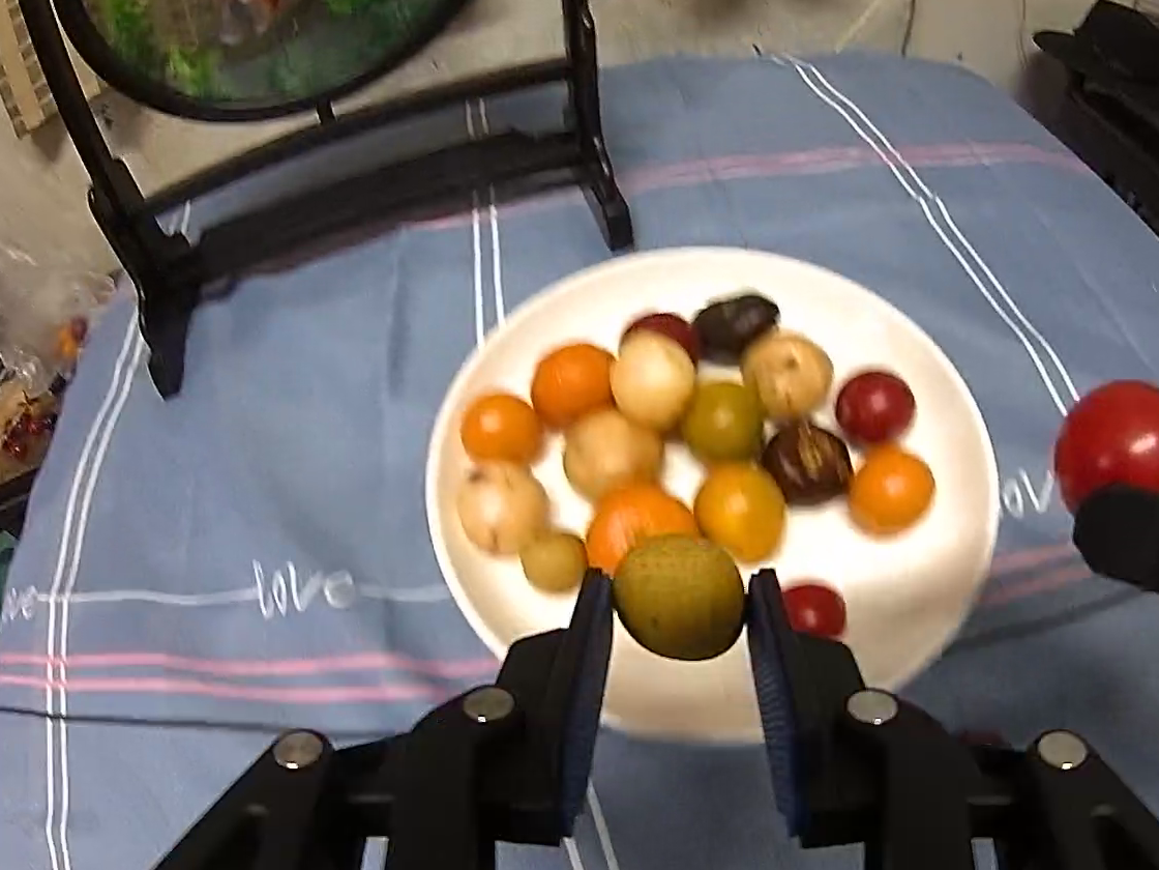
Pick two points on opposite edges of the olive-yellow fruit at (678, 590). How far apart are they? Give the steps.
True size ≈ 2.4 cm
Edges: (678, 534), (678, 660)
Size in pixels = 660 − 534 = 126 px
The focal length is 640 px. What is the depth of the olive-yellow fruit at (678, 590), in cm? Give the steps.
Depth = focal length × true size / size in pixels = 640 × 2.4 / 126 = 12.2 cm
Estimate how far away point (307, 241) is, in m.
0.38
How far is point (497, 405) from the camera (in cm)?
27.5
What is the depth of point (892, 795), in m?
0.06
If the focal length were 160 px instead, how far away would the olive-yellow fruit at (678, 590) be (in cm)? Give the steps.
Depth = focal length × true size / size in pixels = 160 × 2.4 / 126 = 3.0 cm
